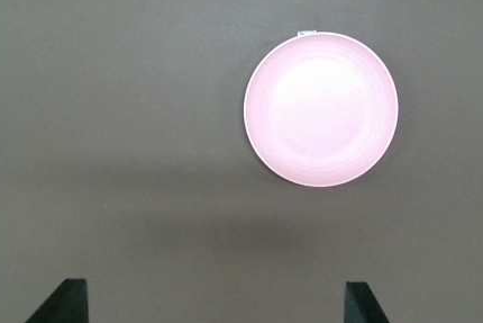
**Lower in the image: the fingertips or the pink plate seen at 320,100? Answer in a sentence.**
In the image, the fingertips appear lower than the pink plate seen at 320,100.

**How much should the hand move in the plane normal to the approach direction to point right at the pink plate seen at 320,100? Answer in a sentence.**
Move the gripper 10.9 centimetres to the right and 5.8 centimetres up.

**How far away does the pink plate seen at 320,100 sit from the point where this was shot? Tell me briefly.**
Roughly 57.3 centimetres.

